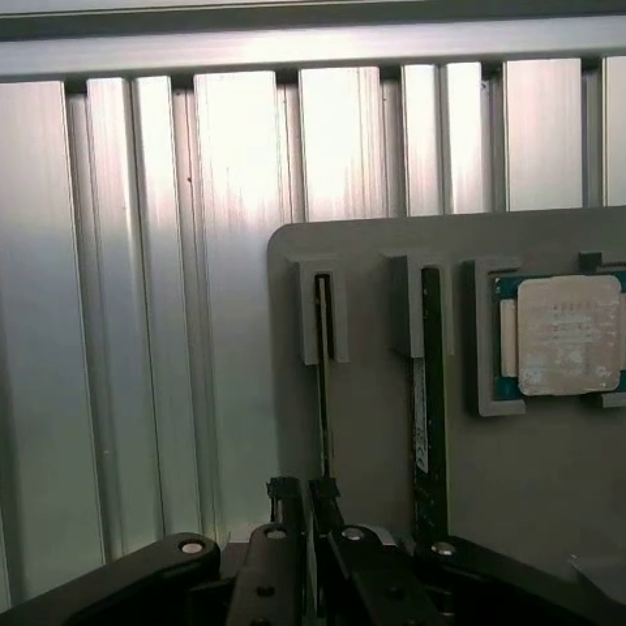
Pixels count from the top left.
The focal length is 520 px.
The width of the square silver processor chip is 38mm.
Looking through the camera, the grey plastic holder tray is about 203mm away.
